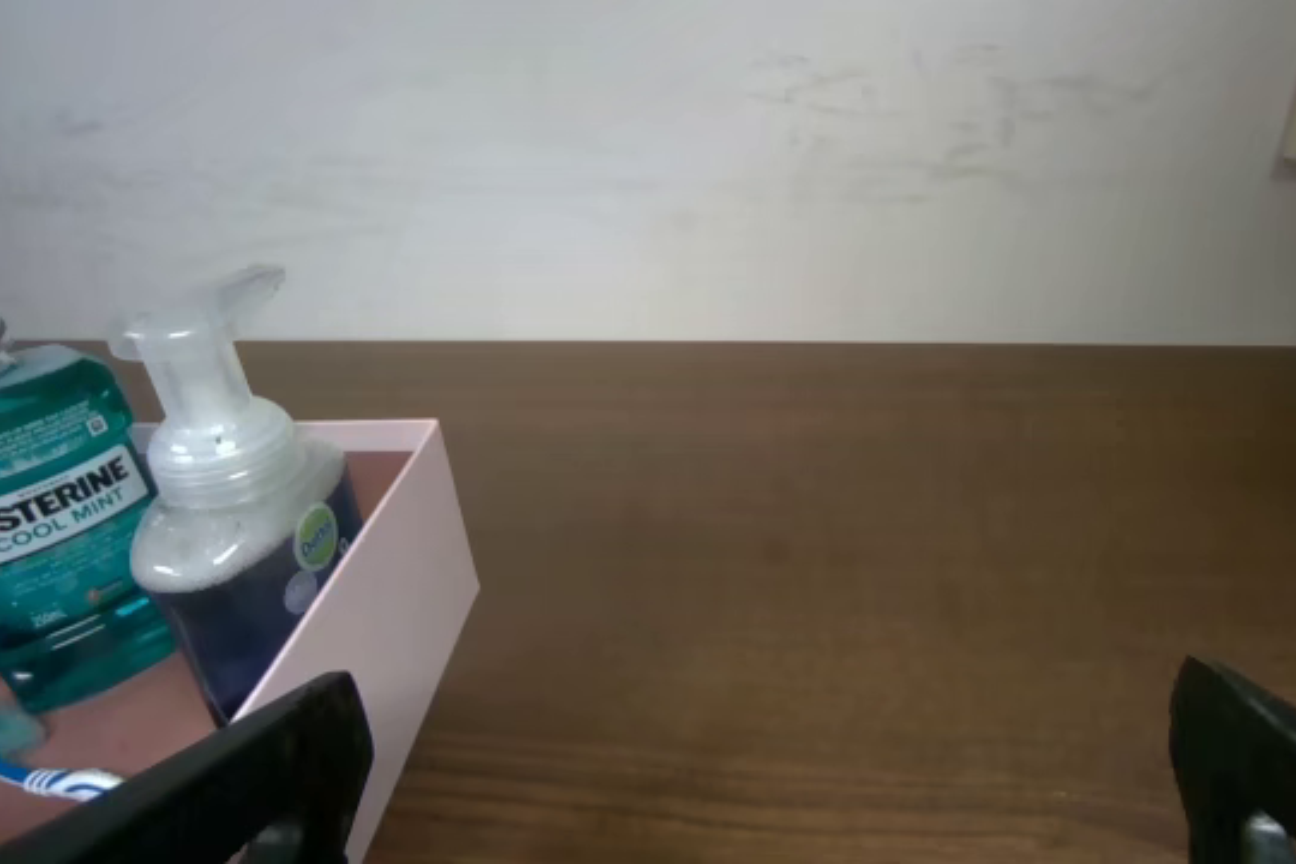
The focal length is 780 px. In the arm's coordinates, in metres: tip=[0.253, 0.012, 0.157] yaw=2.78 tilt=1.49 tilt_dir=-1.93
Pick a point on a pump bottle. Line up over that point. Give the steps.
Pump bottle: at (231, 519)
Where the gripper would land: below the image
Error right in the image ≈ -0.164 m
Error up in the image ≈ 0.136 m
Image right, in the arm's axes = (cos(yaw), sin(yaw)) = (cos(2.78), sin(2.78)) = (-0.935, 0.354)
Image up, in the arm's axes = (-sin(yaw), cos(yaw)) = (-0.354, -0.935)
Move = error right × image right + error up × image up = -0.164 × (-0.935, 0.354) + 0.136 × (-0.354, -0.935) = (0.105, -0.185) m
Goal = tip + move = (0.253, 0.012) + (0.105, -0.185) = (0.358, -0.173) m
Distance to move = √(0.105² + (-0.185)²) = 0.213 m
Lined up already (within 0.02 m)? 0.213 ≥ 0.02, so no
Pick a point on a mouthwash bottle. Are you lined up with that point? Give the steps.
Mouthwash bottle: at (66, 541)
Where the gripper would land: below the image
Error right in the image ≈ -0.262 m
Error up in the image ≈ 0.172 m
Image right, in the arm's axes = (cos(yaw), sin(yaw)) = (cos(2.78), sin(2.78)) = (-0.935, 0.354)
Image up, in the arm's axes = (-sin(yaw), cos(yaw)) = (-0.354, -0.935)
Move = error right × image right + error up × image up = -0.262 × (-0.935, 0.354) + 0.172 × (-0.354, -0.935) = (0.184, -0.254) m
Goal = tip + move = (0.253, 0.012) + (0.184, -0.254) = (0.437, -0.242) m
Distance to move = √(0.184² + (-0.254)²) = 0.314 m
Lined up (within 0.02 m)? 0.314 ≥ 0.02, so no
